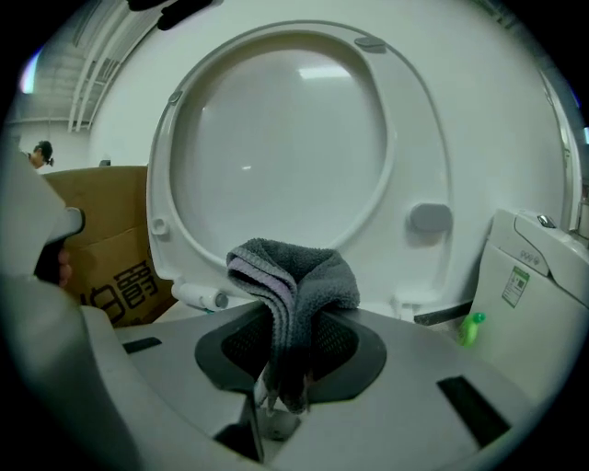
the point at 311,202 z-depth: 0.124m.
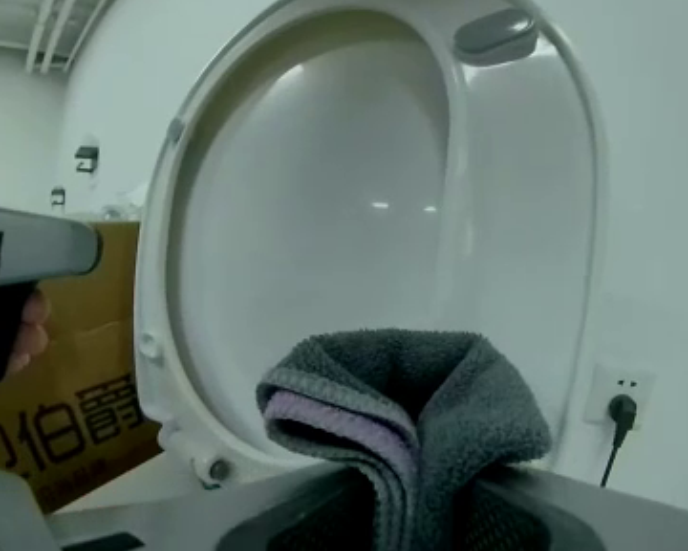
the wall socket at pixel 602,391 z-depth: 0.235m.
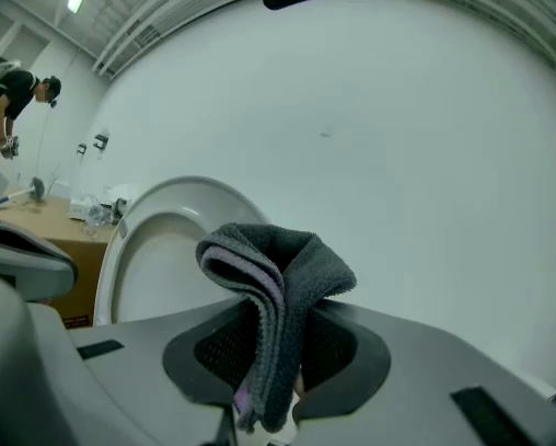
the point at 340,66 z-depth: 0.355m.
